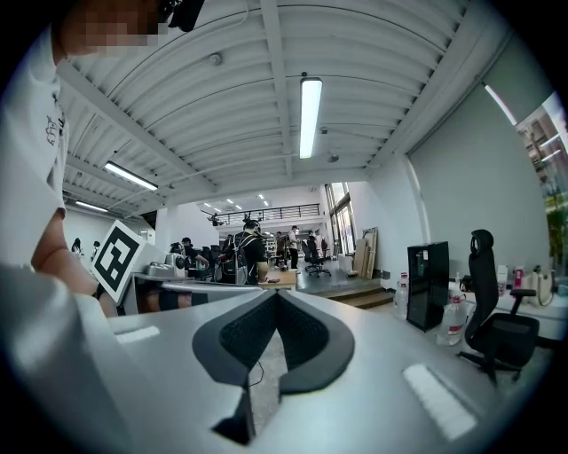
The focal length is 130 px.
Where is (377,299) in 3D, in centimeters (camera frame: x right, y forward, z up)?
(181.1, 199.8, -141.6)

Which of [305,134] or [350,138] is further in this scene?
[350,138]

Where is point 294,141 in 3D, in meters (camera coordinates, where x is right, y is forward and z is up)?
(0.221, 2.032, 1.384)

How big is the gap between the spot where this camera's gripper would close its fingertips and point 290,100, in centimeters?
199.2

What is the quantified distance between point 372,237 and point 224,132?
3.781 metres

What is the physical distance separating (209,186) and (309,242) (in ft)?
10.613

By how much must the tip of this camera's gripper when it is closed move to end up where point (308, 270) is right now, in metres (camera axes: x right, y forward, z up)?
(0.975, 4.439, -1.613)

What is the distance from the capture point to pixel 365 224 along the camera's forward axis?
134.45 inches

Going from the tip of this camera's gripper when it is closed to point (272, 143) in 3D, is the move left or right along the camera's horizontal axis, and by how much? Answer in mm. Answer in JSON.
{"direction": "left", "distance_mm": 140}

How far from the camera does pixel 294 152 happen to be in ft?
7.511

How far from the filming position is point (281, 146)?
210.5 centimetres

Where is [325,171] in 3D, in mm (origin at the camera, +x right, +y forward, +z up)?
(1052, 2985, 1249)

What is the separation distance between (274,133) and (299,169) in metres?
1.231

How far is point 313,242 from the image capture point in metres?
4.039

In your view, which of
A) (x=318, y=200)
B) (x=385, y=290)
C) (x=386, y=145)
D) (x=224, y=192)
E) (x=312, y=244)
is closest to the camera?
(x=386, y=145)

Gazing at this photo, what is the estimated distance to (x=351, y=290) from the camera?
244.0 cm

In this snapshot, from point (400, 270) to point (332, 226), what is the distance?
3932mm

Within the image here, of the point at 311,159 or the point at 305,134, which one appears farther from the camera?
the point at 311,159

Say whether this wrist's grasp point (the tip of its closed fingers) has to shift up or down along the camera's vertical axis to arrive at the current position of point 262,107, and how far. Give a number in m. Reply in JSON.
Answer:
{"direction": "up", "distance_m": 1.491}

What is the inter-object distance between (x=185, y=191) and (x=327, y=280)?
177.95 inches

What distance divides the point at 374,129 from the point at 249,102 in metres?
1.958

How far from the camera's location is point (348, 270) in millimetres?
3522

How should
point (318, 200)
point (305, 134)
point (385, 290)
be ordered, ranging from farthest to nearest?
point (318, 200) → point (385, 290) → point (305, 134)

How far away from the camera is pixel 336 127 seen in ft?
5.608

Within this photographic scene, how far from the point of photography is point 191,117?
124.4 centimetres

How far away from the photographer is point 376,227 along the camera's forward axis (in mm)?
2865

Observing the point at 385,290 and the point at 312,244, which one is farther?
the point at 312,244
